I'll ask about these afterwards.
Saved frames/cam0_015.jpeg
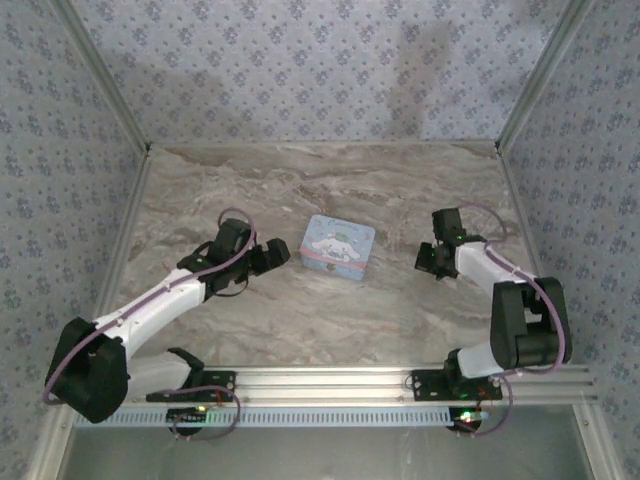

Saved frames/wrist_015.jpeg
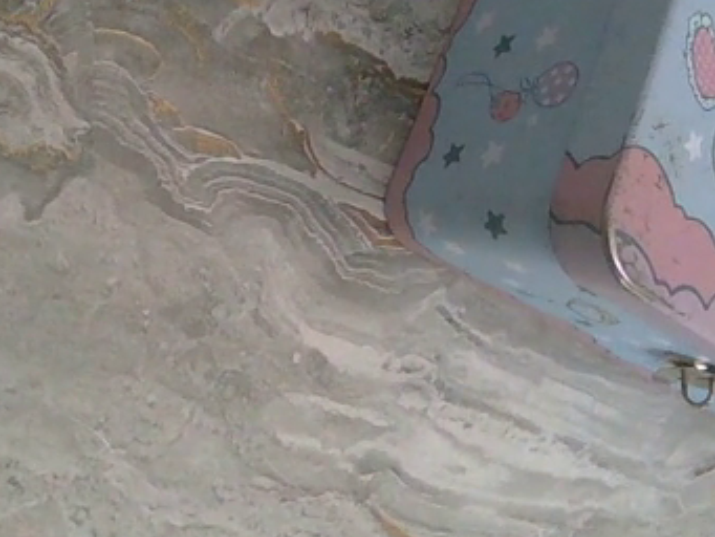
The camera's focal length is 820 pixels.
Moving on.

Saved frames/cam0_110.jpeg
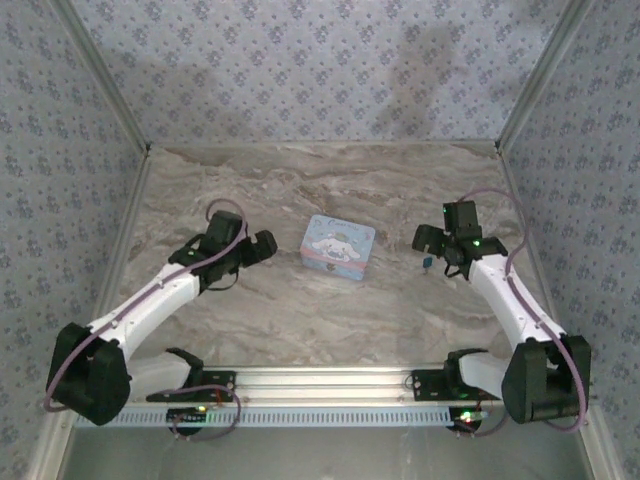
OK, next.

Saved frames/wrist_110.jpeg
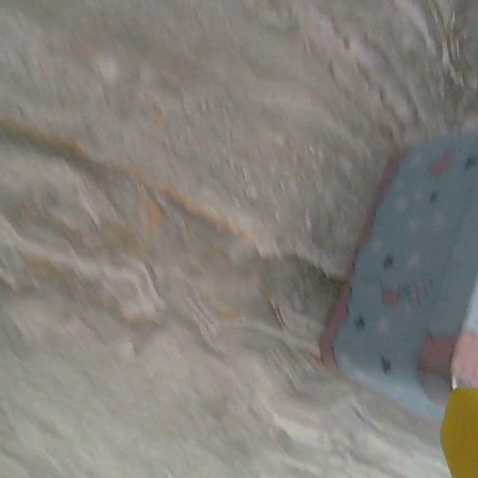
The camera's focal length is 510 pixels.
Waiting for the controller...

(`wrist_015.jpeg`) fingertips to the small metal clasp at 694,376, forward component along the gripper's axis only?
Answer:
The fingertips would come level with the small metal clasp at 694,376 after a forward move of 96 millimetres.
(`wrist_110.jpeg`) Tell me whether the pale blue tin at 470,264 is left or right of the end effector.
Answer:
For alignment with the pale blue tin at 470,264, the direction of travel is right.
